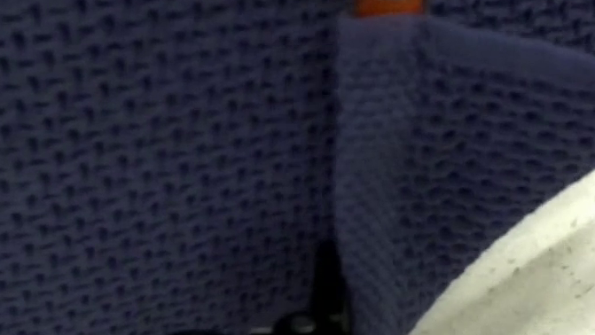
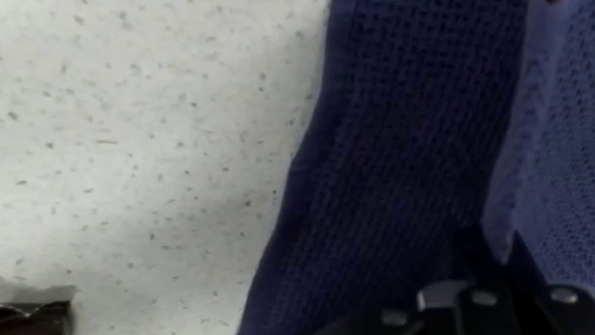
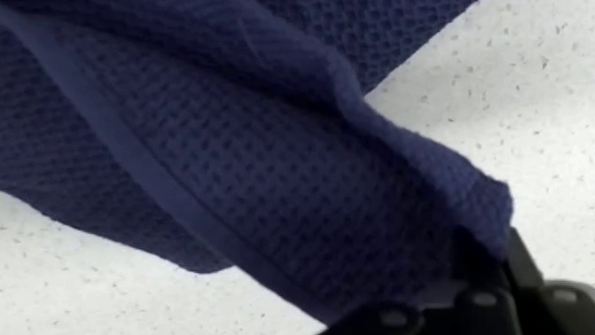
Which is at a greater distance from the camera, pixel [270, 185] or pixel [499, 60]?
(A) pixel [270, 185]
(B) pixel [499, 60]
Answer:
(B) pixel [499, 60]
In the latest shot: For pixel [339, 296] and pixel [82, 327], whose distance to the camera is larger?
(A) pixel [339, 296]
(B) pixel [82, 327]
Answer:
(B) pixel [82, 327]
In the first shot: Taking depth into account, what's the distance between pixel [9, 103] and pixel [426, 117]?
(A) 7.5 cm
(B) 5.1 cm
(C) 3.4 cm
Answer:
(A) 7.5 cm
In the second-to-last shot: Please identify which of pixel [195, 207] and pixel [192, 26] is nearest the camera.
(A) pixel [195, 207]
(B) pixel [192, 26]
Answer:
(B) pixel [192, 26]
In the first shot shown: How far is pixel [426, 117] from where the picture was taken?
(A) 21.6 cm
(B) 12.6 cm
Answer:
(B) 12.6 cm
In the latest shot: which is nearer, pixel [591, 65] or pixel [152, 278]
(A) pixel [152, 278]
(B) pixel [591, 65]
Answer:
(B) pixel [591, 65]
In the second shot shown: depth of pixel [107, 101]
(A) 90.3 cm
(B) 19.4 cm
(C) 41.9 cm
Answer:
(B) 19.4 cm
